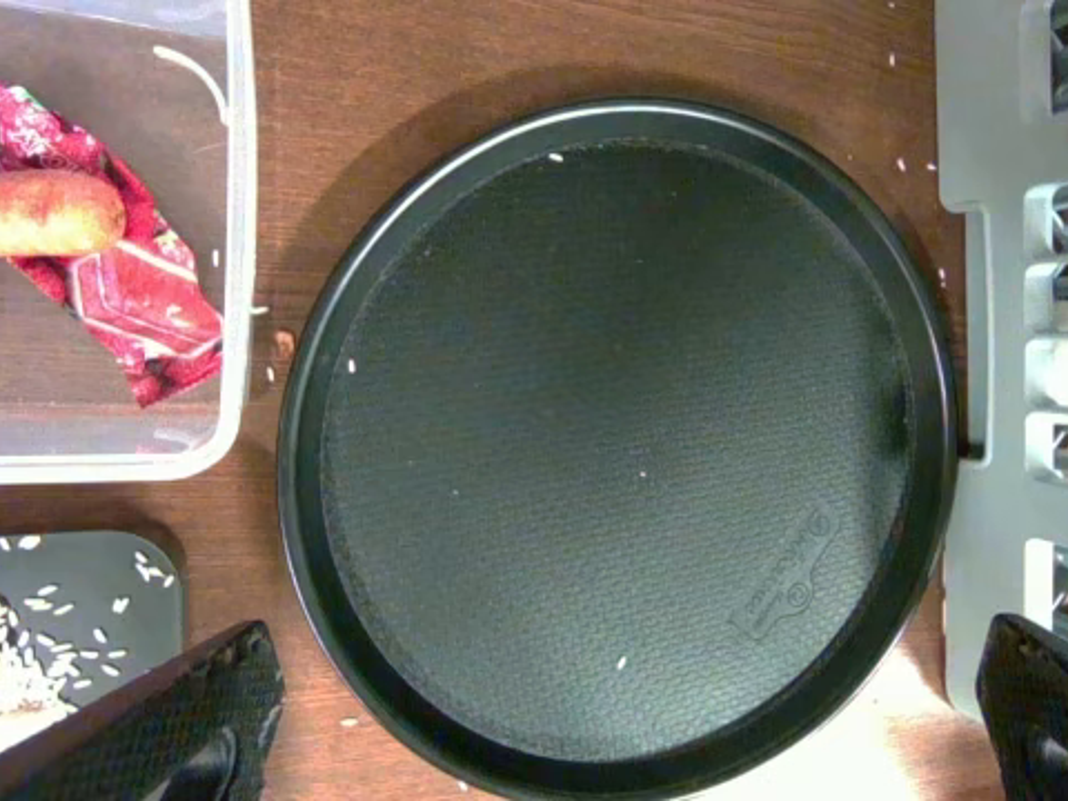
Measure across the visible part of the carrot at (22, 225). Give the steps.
Actual size ≈ 3.0 cm
Edge pixels: (21, 172), (24, 255)
Size in the image = √((24 − 21)² + (255 − 172)²) = 83 px
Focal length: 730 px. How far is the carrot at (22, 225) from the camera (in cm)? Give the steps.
Distance from the camera = focal length × actual size / size in the image = 730 × 3.0 / 83 = 26.4 cm
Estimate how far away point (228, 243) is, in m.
0.30
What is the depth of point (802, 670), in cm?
42.1
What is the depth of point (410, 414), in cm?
34.0
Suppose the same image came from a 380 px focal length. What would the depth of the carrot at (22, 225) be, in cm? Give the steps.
Distance from the camera = focal length × actual size / size in the image = 380 × 3.0 / 83 = 13.7 cm
